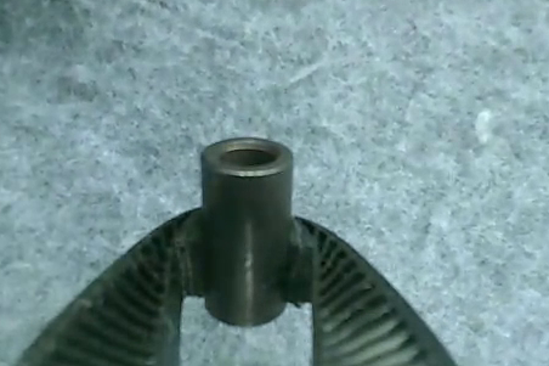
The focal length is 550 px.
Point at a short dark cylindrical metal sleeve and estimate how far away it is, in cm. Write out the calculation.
Position in the image: (248, 223)
Edges: (247, 139), (247, 325)
Size in pixels = 325 - 139 = 186 px
Physical size ≈ 3.8 cm
Distance = focal length · physical size / size in pixels = 550 · 3.8 / 186 = 11.2 cm
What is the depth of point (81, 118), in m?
0.150
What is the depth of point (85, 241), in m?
0.149
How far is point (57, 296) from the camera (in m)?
0.147
